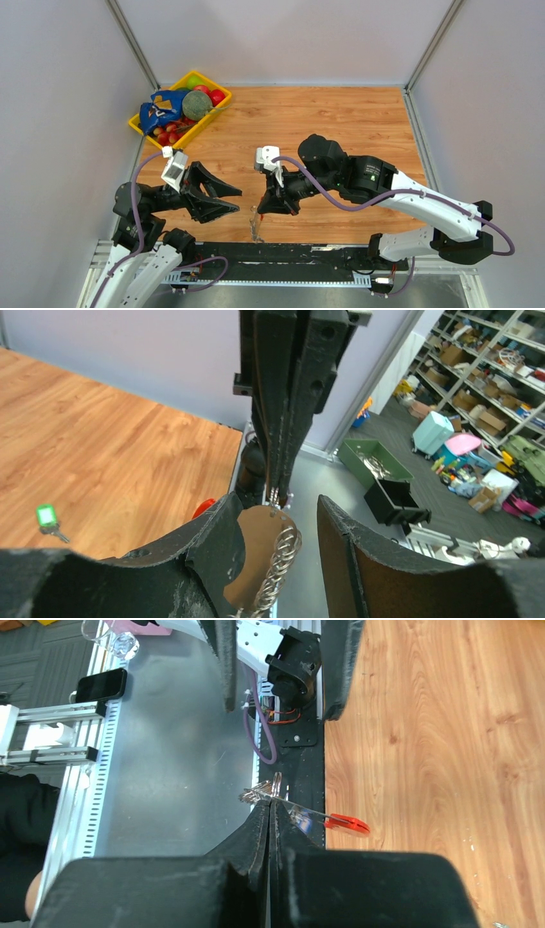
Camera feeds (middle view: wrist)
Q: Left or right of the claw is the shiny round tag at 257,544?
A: left
